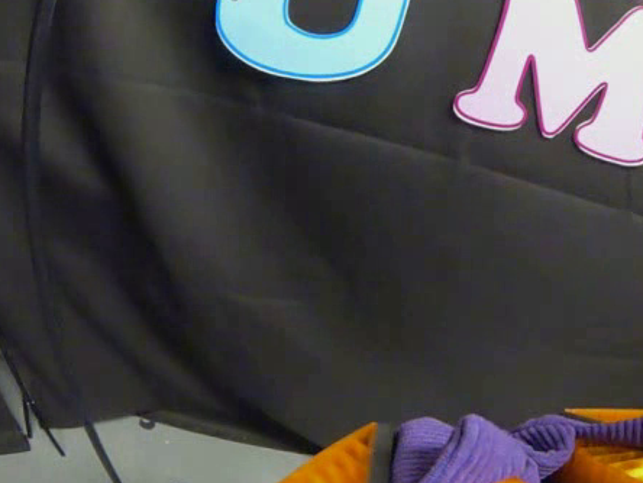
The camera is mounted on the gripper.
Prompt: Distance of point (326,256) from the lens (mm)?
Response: Looks like 719 mm.

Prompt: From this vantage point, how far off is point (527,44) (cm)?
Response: It's about 52.7 cm away.

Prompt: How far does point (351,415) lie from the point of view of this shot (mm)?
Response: Depth: 883 mm.

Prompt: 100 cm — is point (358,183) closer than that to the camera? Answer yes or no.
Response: Yes.

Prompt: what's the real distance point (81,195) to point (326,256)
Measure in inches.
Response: They're about 18.1 in apart.

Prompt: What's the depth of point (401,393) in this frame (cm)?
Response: 82.8 cm.

